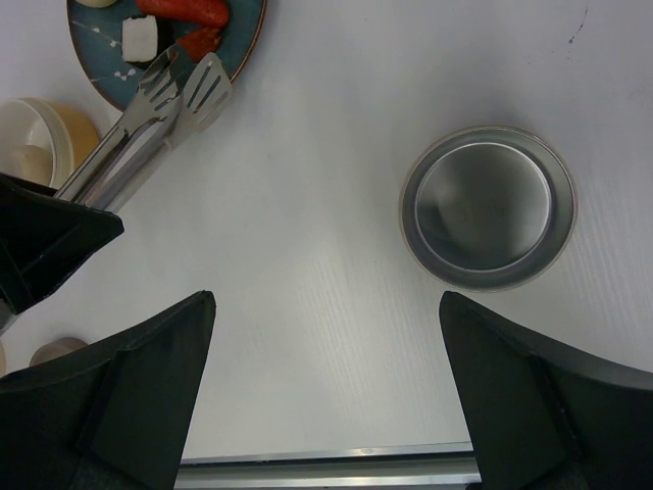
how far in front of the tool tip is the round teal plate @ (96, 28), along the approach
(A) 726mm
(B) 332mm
B

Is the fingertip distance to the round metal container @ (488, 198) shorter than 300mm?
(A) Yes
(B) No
A

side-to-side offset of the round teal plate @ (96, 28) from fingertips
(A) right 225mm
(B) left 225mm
B

